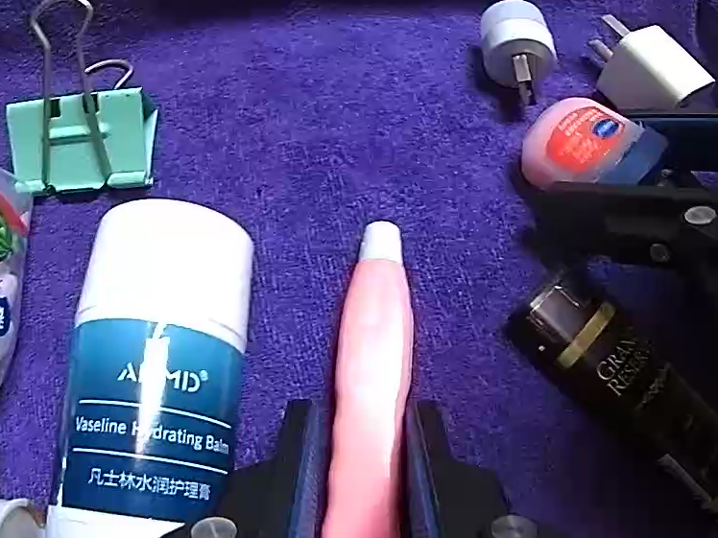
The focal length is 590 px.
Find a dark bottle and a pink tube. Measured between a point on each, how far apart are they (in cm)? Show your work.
Dark bottle: pixel (644, 400), depth ≈ 12.3 cm
Pink tube: pixel (370, 400), depth ≈ 11.8 cm
Gap in the image plane ≈ 6.4 cm
Depth gap = 12.3 − 11.8 = 0.5 cm
Distance = √(gap in the image plane² + depth gap²) = √(6.4² + 0.5²) = 6.4 cm
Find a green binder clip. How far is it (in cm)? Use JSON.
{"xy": [83, 131], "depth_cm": 13.9}
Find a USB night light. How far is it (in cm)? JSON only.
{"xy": [519, 45], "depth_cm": 16.2}
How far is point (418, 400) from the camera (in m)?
0.13
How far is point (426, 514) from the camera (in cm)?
8.6
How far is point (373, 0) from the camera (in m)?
0.18
